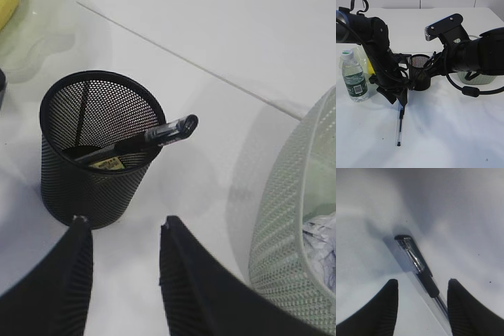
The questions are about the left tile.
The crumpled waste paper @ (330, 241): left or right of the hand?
Pretty sure it's right.
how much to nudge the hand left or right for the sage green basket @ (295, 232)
Around 111 mm right.
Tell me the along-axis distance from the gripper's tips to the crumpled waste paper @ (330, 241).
130 mm ahead.
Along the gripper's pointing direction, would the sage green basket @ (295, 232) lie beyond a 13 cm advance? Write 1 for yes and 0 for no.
0
